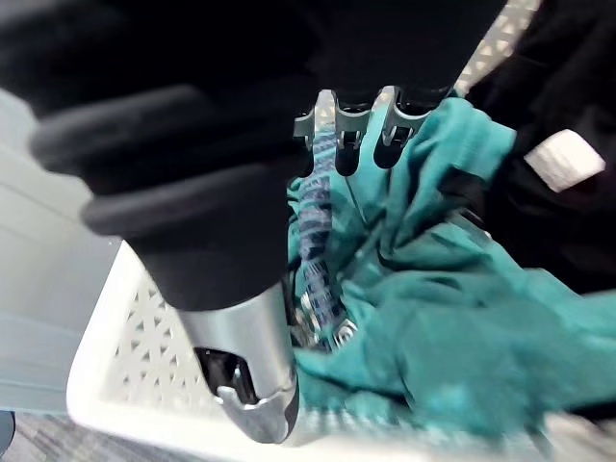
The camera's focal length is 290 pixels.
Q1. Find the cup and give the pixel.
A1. not in this picture

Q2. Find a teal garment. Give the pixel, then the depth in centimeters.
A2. (462, 328), 13.6 centimetres

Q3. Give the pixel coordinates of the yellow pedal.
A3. no yellow pedal in view

